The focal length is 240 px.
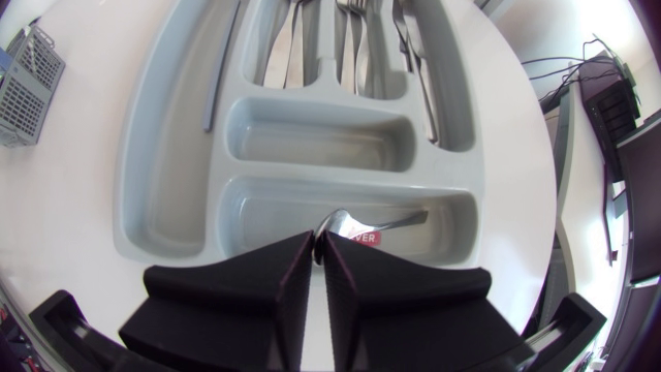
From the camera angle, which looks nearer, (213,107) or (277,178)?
(277,178)

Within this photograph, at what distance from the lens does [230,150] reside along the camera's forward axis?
0.458 feet

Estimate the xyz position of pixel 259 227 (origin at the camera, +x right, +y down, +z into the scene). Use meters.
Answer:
(-0.045, 0.039, 0.165)

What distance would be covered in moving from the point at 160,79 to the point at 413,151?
214 mm

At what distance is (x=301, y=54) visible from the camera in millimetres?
201

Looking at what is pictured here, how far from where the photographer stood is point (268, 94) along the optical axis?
0.144 meters

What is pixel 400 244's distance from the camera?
175 millimetres

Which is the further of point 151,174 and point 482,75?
point 482,75

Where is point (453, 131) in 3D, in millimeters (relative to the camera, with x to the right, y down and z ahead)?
(118, -38, 183)

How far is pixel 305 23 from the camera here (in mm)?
210

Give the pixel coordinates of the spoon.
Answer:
(348, 219)

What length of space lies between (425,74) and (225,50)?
205 mm

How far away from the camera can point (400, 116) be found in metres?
0.154

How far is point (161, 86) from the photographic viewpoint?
0.160 metres

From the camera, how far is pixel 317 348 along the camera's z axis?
0.153m

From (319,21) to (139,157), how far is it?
0.200 meters

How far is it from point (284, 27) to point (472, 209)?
242mm

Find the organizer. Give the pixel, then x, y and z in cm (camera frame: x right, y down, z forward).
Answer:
(146, 196), at (-14.3, 1.9, 15.3)

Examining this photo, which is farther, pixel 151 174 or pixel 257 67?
pixel 257 67
